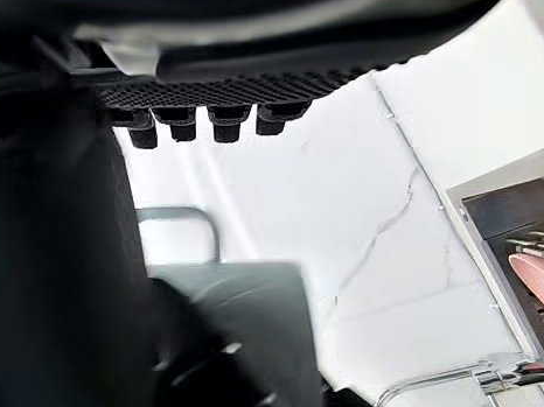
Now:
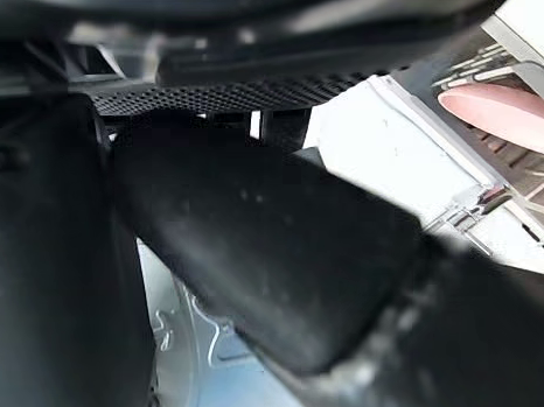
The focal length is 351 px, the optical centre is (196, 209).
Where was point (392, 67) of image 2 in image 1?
on the gripper
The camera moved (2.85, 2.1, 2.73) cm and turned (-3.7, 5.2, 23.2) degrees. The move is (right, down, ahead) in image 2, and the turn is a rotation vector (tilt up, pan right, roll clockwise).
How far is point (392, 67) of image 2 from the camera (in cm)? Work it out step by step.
Same point in image 1: it moves with the camera, so can't triangulate
Estimated depth ≈ 6.2 cm
